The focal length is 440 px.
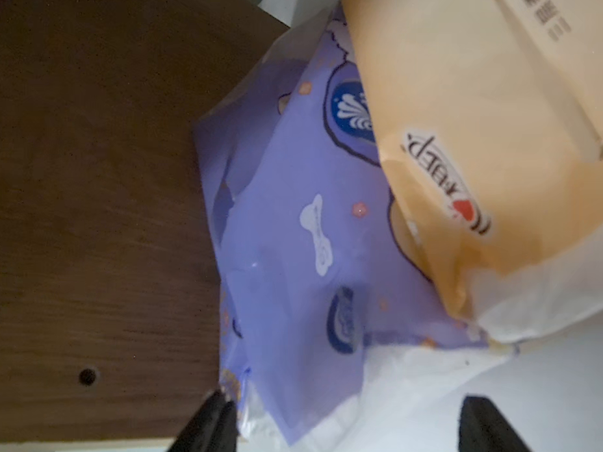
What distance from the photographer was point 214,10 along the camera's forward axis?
250 millimetres

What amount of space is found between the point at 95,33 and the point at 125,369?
5.17 inches

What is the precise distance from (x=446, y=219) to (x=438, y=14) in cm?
4.7

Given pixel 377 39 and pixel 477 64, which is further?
pixel 377 39

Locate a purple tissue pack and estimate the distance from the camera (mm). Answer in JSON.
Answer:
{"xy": [305, 223], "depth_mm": 118}

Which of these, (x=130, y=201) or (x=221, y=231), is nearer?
(x=221, y=231)

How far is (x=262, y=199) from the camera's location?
13.3cm

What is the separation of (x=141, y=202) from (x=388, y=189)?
0.360 ft

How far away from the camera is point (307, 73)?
0.13 metres

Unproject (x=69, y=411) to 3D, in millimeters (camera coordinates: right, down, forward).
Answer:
(-66, 48, 137)

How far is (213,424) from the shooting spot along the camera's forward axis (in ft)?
0.30

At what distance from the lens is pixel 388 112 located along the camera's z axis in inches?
4.10

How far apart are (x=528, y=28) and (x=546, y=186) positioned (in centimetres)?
3.1

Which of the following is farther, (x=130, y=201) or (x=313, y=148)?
(x=130, y=201)

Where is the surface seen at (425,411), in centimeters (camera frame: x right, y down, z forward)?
(4.6, 6.2, 16.3)

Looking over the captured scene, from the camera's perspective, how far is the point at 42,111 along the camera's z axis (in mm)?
164

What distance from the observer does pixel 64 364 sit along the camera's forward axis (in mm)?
141

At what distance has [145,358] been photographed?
15.6cm
